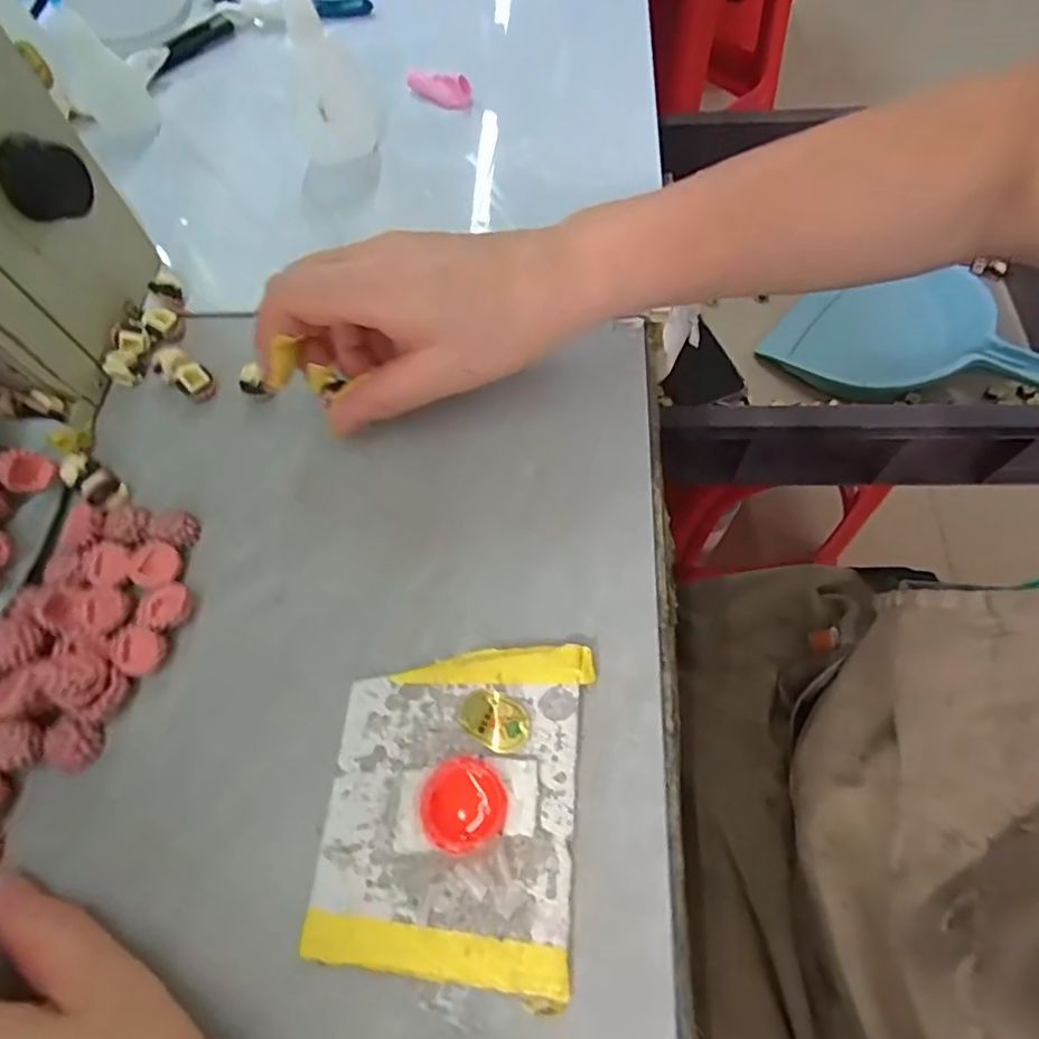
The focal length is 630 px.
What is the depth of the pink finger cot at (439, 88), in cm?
40.0
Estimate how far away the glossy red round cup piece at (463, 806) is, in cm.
22.6
